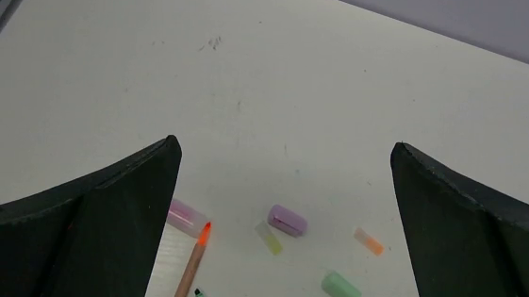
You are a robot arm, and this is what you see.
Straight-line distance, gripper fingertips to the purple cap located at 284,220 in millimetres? 315mm
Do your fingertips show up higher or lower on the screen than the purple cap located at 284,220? higher
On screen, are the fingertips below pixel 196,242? no
